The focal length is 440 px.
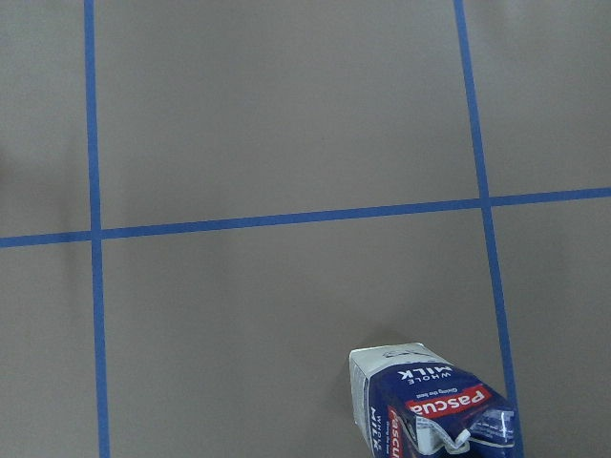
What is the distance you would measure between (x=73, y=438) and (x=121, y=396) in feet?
0.195

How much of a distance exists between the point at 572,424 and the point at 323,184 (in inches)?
13.72

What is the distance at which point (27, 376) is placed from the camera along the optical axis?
0.433 m

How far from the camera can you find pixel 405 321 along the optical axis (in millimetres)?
450

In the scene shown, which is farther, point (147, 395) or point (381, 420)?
point (147, 395)

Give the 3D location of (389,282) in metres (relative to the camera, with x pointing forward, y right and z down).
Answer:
(0.454, 0.085, 0.052)

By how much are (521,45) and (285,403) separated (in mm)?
456

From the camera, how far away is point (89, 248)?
0.449m

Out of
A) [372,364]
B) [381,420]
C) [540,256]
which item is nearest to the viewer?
[381,420]

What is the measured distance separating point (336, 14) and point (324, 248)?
0.256m

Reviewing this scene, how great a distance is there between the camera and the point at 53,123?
462 millimetres

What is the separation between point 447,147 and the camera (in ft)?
1.545

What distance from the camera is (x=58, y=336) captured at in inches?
17.26

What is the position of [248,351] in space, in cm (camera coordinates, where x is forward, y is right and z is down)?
(44.2, -5.7, 12.0)

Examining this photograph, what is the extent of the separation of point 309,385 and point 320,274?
111 millimetres

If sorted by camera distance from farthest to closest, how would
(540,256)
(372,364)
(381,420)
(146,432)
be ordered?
(540,256)
(146,432)
(372,364)
(381,420)

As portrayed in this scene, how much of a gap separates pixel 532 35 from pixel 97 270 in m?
0.526

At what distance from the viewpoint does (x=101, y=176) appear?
17.99 inches

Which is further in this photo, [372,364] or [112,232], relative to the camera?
[112,232]

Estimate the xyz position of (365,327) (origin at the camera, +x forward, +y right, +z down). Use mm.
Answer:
(448, 60, 97)

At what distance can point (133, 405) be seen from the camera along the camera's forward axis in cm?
43.3

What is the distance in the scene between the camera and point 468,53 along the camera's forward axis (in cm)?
48.3

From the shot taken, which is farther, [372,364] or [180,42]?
[180,42]
